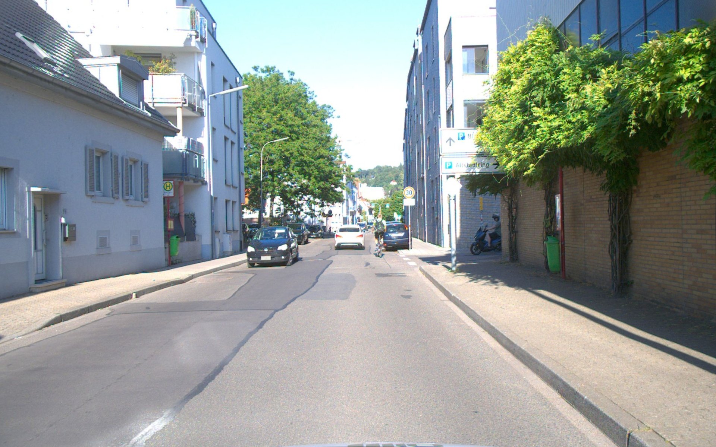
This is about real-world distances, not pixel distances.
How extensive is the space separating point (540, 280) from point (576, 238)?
1.16 m

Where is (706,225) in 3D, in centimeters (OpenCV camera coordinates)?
(444, 7, 780)

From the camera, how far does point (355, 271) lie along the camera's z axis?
19.5m

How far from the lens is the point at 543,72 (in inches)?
356

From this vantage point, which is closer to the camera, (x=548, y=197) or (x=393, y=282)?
(x=548, y=197)

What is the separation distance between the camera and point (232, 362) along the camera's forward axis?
7139 millimetres

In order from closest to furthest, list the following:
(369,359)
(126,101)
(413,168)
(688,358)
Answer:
1. (688,358)
2. (369,359)
3. (126,101)
4. (413,168)

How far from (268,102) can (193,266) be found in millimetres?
34624

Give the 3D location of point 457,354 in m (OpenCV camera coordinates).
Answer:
(1.15, 1.58, 7.42)

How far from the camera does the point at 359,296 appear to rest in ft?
43.8

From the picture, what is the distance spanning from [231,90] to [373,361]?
28976 millimetres

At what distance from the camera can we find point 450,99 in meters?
33.0

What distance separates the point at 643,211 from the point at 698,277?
1881 mm

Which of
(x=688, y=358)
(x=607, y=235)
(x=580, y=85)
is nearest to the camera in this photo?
(x=688, y=358)

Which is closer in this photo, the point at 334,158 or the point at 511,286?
the point at 511,286

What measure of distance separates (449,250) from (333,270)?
34.3ft

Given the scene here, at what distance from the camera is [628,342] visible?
699 centimetres

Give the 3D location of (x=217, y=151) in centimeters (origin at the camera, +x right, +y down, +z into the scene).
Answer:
(-705, -316, 2902)

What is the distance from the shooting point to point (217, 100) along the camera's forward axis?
29.4 metres

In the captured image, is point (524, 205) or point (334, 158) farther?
point (334, 158)

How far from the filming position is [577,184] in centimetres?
1294

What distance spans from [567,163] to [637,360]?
547 centimetres

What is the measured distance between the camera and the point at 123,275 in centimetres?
1792
